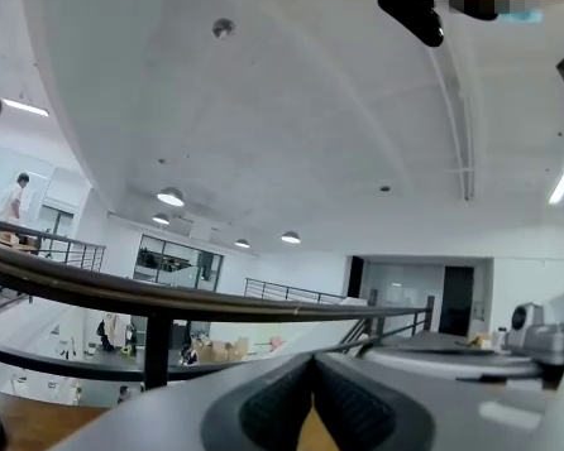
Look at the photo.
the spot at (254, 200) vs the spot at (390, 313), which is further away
the spot at (254, 200)

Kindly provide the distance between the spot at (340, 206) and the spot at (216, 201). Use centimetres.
346cm

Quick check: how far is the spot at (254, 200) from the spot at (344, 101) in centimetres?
342cm

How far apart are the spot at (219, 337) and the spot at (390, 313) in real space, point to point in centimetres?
623cm

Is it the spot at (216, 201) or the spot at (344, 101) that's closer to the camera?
the spot at (344, 101)

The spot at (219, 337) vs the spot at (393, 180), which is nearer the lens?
the spot at (393, 180)

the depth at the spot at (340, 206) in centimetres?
498cm

